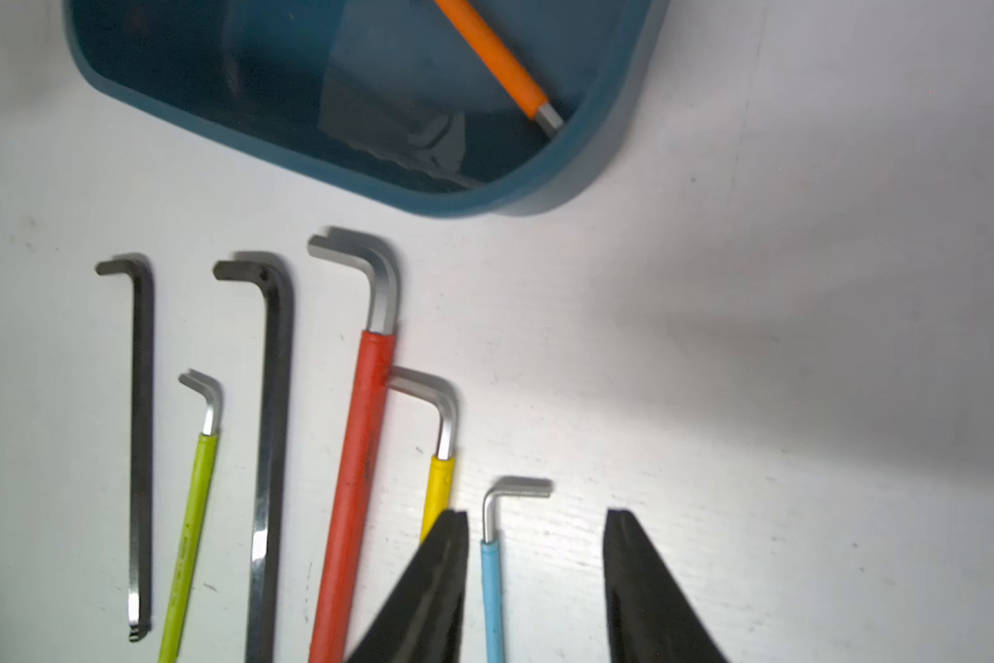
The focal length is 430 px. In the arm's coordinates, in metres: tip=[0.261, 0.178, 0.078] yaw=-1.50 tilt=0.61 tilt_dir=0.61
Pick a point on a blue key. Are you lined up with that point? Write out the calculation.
Blue key: pixel (493, 578)
Spot straight below the gripper: (593, 438)
Error right in the image ≈ -0.040 m
Error up in the image ≈ -0.054 m
Image right, in the arm's axes = (cos(yaw), sin(yaw)) = (cos(-1.50), sin(-1.50)) = (0.071, -0.997)
Image up, in the arm's axes = (-sin(yaw), cos(yaw)) = (0.997, 0.071)
Move = error right × image right + error up × image up = -0.040 × (0.071, -0.997) + (-0.054) × (0.997, 0.071) = (-0.057, 0.036) m
Goal = tip + move = (0.261, 0.178) + (-0.057, 0.036) = (0.204, 0.214) m
Length of the move = √((-0.057)² + 0.036²) = 0.067 m
Lined up (within 0.02 m)? 0.067 ≥ 0.02, so no
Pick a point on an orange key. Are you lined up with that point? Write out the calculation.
Orange key: pixel (462, 15)
Spot straight below the gripper: (593, 438)
Error right in the image ≈ -0.049 m
Error up in the image ≈ 0.157 m
Image right, in the arm's axes = (cos(yaw), sin(yaw)) = (cos(-1.50), sin(-1.50)) = (0.071, -0.997)
Image up, in the arm's axes = (-sin(yaw), cos(yaw)) = (0.997, 0.071)
Move = error right × image right + error up × image up = -0.049 × (0.071, -0.997) + 0.157 × (0.997, 0.071) = (0.153, 0.060) m
Goal = tip + move = (0.261, 0.178) + (0.153, 0.060) = (0.414, 0.238) m
Length of the move = √(0.153² + 0.060²) = 0.164 m
Lined up (within 0.02 m)? 0.164 ≥ 0.02, so no
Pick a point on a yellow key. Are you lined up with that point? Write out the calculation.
Yellow key: pixel (439, 488)
Spot straight below the gripper: (593, 438)
Error right in the image ≈ -0.063 m
Error up in the image ≈ -0.023 m
Image right, in the arm's axes = (cos(yaw), sin(yaw)) = (cos(-1.50), sin(-1.50)) = (0.071, -0.997)
Image up, in the arm's axes = (-sin(yaw), cos(yaw)) = (0.997, 0.071)
Move = error right × image right + error up × image up = -0.063 × (0.071, -0.997) + (-0.023) × (0.997, 0.071) = (-0.027, 0.061) m
Goal = tip + move = (0.261, 0.178) + (-0.027, 0.061) = (0.234, 0.239) m
Length of the move = √((-0.027)² + 0.061²) = 0.067 m
Lined up (within 0.02 m)? 0.067 ≥ 0.02, so no
